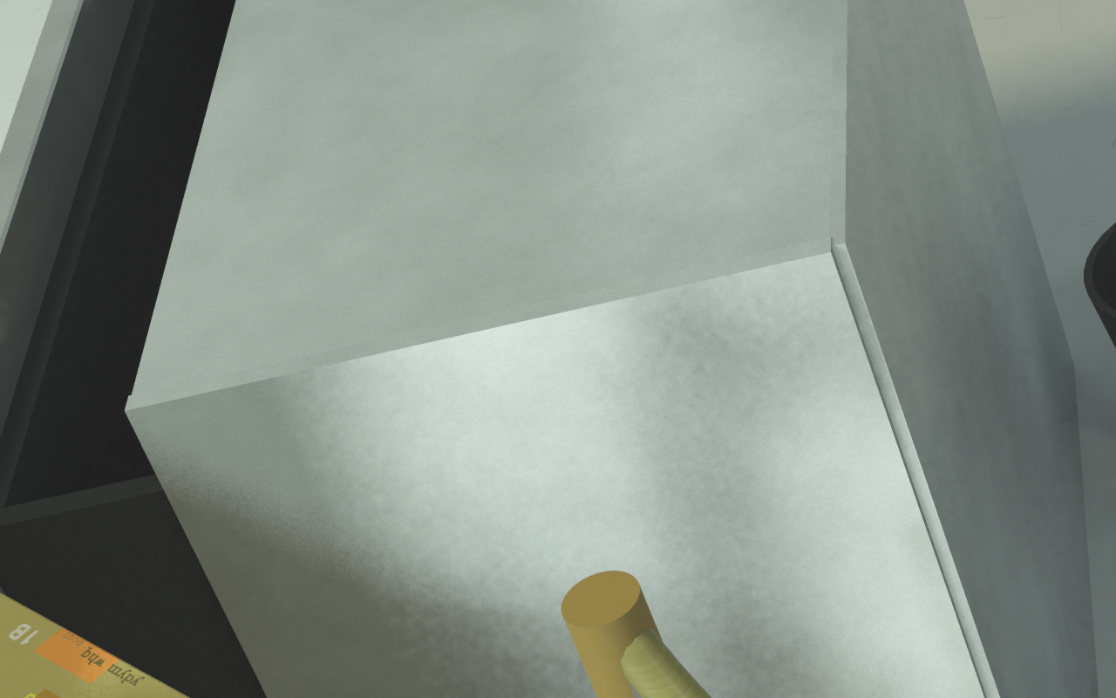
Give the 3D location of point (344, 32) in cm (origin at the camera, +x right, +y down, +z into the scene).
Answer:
(-6.3, -9.3, 106.5)

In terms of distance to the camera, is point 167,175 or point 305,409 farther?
point 167,175

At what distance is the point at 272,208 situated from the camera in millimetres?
999

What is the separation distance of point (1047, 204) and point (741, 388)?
0.528 meters

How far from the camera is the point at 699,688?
0.871 metres

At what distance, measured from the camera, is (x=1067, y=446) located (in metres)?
1.265

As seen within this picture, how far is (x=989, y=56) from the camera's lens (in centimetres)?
152.5

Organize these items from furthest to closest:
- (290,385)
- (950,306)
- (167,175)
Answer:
(167,175), (950,306), (290,385)

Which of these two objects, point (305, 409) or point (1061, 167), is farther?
point (1061, 167)

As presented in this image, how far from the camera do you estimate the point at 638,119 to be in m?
0.974

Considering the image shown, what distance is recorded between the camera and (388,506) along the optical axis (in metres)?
0.955

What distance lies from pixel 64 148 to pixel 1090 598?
38.2cm

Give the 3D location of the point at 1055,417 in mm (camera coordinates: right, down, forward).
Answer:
(171, 24, 1248)

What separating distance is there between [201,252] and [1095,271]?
1.259ft

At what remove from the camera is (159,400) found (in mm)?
940

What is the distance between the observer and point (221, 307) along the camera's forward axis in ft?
3.173

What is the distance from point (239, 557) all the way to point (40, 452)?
0.086 meters

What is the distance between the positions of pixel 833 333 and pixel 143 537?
20.3 cm

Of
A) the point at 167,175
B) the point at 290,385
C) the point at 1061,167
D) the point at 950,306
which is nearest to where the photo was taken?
the point at 290,385

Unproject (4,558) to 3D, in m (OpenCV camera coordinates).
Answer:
(-0.151, 0.057, 0.991)

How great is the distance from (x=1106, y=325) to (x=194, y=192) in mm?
364

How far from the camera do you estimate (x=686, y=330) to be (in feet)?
2.996

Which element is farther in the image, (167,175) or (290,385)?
(167,175)
